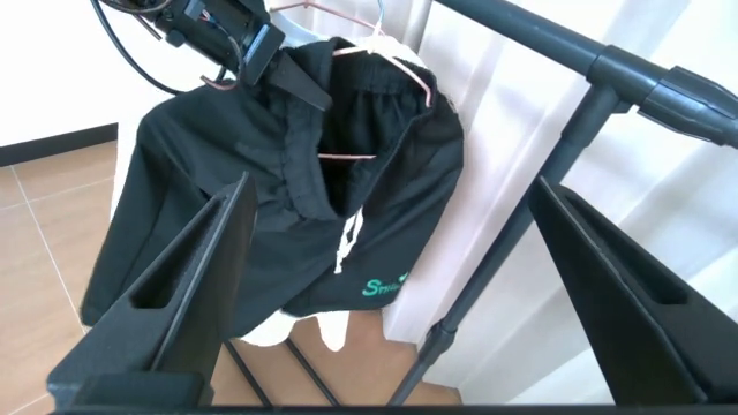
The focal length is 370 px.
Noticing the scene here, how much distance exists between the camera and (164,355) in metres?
0.08

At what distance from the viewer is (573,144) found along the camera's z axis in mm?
278

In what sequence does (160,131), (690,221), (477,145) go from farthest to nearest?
(477,145) → (690,221) → (160,131)

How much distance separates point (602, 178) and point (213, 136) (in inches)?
23.62

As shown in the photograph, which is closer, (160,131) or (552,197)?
(552,197)

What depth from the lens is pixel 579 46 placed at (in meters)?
0.27

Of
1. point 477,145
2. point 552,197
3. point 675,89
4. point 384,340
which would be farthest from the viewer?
point 384,340

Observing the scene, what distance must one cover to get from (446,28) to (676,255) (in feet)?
1.82

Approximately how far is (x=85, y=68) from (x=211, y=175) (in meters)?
1.67

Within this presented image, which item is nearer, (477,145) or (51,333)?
(477,145)

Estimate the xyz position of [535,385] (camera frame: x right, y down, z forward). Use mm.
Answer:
(409, 441, 907)

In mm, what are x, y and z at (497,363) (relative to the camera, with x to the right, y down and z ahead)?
(372, 456, 1070)

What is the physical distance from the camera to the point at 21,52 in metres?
1.37

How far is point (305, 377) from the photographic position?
1.19 meters

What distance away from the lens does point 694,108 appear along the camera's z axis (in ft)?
0.76

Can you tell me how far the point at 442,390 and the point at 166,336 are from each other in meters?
1.37

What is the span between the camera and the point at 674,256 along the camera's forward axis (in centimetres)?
59.1

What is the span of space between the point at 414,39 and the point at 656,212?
526mm

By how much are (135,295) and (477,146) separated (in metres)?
0.76

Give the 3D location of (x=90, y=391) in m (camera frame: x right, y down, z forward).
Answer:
(-0.050, 0.034, 0.066)

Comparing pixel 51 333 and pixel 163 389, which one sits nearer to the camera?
pixel 163 389

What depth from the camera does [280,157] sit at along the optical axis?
0.35 m

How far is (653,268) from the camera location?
99 millimetres
